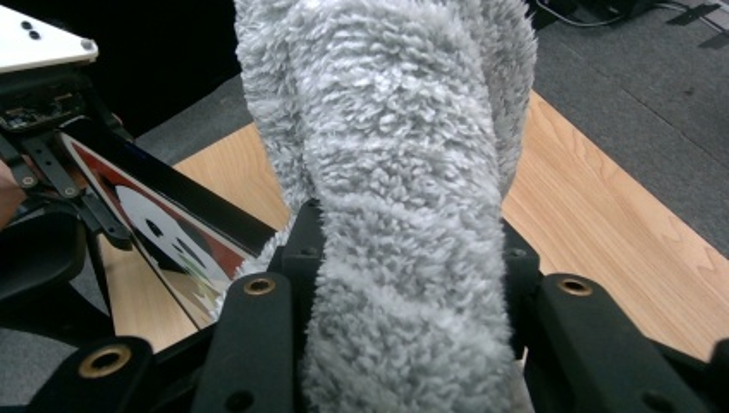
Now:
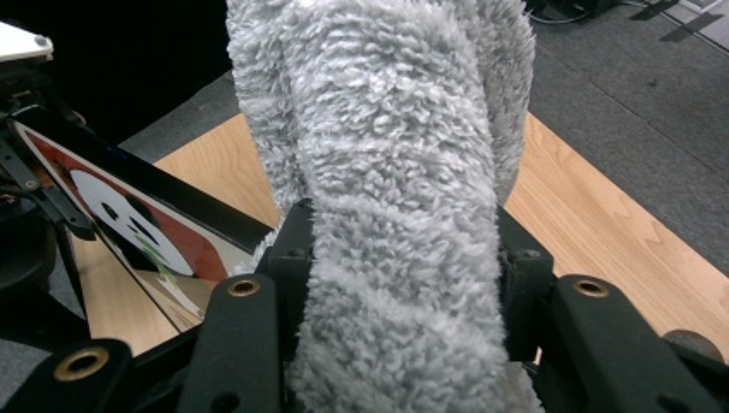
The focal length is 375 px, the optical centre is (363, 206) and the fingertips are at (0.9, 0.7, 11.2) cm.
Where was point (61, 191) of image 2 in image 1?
[100, 200]
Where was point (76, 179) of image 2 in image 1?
[121, 193]
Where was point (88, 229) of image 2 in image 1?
[125, 240]
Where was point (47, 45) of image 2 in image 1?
[92, 49]
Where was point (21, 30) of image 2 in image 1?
[69, 33]
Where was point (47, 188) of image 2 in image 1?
[86, 195]
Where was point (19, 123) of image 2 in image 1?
[67, 135]
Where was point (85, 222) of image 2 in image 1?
[123, 233]
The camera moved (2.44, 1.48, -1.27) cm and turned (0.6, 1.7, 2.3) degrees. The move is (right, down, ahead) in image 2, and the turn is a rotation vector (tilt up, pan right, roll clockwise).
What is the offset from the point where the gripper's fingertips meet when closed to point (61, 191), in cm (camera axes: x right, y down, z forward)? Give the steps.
Match in image 1: (100, 200)
Lens distortion: small
Without the rotation = (100, 200) rotated by (-0.6, -1.7, -2.3) degrees = (83, 215)
Parallax in y = 215 - 191 = 24 px
Pixels from centre = 215 - 206 = 9 px
Depth = (focal length × move down - pixels from centre × move ahead) / parallax = (375 × 1.48 - 9 × (-1.27)) / 24 = (555 - (-11.43)) / 24 = 566.43 / 24 = 23.6 cm
Right of the camera ≈ -19.3 cm
Down from the camera ≈ -0.9 cm
Offset = (right, down, depth) - fingertips = (-19.3, -0.9, 23.6) - (0.9, 0.7, 11.2) = (-20.2, -1.6, 12.4) cm
Would closing now pinch that exact spot? no
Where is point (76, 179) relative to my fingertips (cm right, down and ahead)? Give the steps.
Match in image 1: (121, 193)
Lens distortion: small
Without the rotation = (121, 193) rotated by (-0.6, -1.7, -2.3) degrees = (105, 207)
Parallax in x = 105 - 76 = 29 px
Pixels from centre = 105 - 363 = -258 px
Depth = (focal length × move right - pixels from centre × move ahead) / parallax = (375 × 2.44 - (-258) × (-1.27)) / 29 = (915 - 327.66) / 29 = 587.34 / 29 = 20.3 cm
Right of the camera ≈ -15.7 cm
Down from the camera ≈ -1.4 cm
Offset = (right, down, depth) - fingertips = (-15.7, -1.4, 20.3) - (0.9, 0.7, 11.2) = (-16.6, -2.1, 9.1) cm
Would closing now pinch that exact spot? no
